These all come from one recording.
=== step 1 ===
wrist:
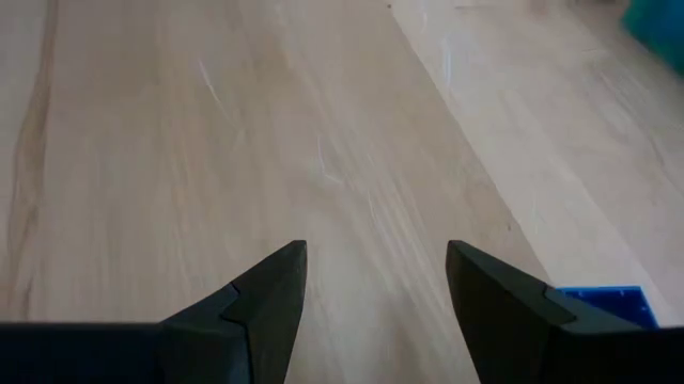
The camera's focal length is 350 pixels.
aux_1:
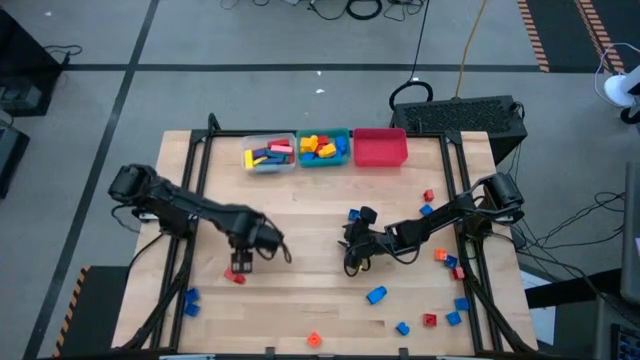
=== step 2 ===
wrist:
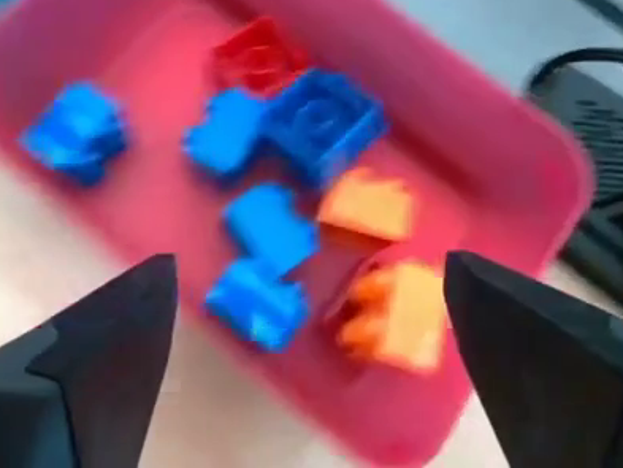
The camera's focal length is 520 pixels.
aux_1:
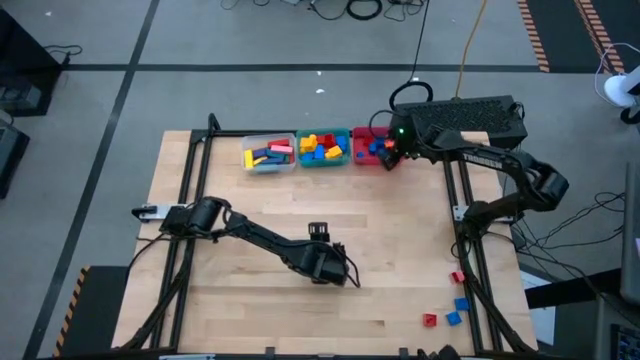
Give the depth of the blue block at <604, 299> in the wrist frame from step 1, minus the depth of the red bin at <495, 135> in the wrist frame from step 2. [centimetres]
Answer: -6.9
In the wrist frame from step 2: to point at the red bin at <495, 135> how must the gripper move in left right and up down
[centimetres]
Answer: 7.5 to the right, 0.7 up
